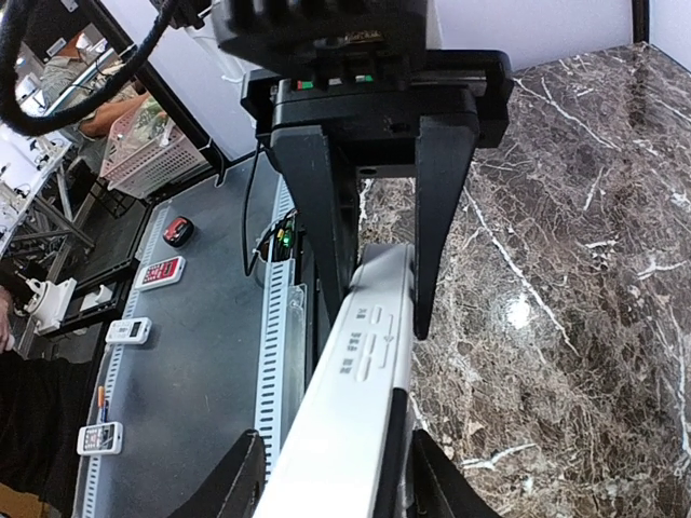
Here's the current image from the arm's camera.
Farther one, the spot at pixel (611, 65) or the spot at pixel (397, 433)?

spot at pixel (611, 65)

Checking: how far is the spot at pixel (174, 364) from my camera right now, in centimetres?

53.2

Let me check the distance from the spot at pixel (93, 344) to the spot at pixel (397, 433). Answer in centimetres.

88.7

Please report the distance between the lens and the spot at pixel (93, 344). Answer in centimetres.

72.5

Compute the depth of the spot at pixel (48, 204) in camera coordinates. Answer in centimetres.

269.3

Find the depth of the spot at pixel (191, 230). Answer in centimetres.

71.4

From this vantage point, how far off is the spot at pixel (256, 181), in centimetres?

72.3

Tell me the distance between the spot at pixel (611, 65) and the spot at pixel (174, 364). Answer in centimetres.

93.7

